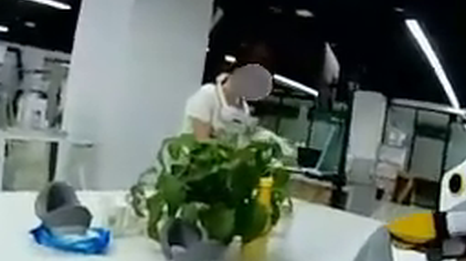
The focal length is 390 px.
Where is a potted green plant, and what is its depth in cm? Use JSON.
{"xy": [203, 183], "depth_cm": 85.1}
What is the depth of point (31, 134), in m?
3.103
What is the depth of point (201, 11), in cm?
388.1
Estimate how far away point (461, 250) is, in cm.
31.1
